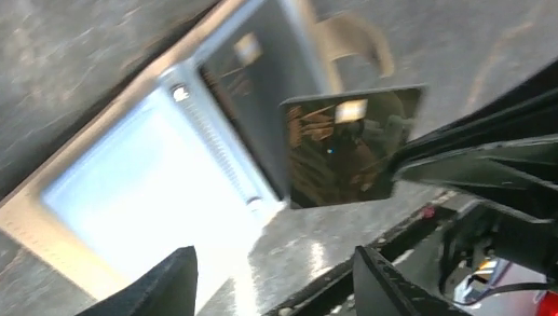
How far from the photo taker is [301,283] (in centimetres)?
28.5

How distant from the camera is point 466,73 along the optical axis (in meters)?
0.364

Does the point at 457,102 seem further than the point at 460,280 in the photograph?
No

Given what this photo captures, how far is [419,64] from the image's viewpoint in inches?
12.30

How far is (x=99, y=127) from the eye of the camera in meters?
0.169

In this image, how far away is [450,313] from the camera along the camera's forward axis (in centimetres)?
8.9

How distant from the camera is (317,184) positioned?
20.3 centimetres

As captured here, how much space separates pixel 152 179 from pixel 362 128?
0.085 metres

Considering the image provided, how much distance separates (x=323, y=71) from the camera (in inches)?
9.62

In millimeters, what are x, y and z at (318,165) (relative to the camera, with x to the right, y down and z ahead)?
(17, 3, 196)

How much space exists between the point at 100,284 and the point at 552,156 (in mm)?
191

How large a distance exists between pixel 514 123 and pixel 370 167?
0.060 meters

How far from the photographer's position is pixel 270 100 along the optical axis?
0.708ft

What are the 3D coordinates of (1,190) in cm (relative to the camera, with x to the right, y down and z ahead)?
(-9.2, 1.1, 15.4)

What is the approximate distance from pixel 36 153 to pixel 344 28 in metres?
0.164

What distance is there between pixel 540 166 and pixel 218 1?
15.2 cm

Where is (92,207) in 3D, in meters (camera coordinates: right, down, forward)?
(-0.069, 0.018, 0.171)

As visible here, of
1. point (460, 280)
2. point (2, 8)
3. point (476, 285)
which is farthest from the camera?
point (476, 285)

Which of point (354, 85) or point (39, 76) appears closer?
point (39, 76)

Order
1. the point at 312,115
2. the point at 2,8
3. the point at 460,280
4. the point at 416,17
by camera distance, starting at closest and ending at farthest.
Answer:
the point at 2,8 < the point at 312,115 < the point at 416,17 < the point at 460,280

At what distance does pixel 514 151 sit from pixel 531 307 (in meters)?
0.666

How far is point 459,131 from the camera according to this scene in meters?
0.202

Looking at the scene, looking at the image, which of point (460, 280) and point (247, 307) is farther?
point (460, 280)
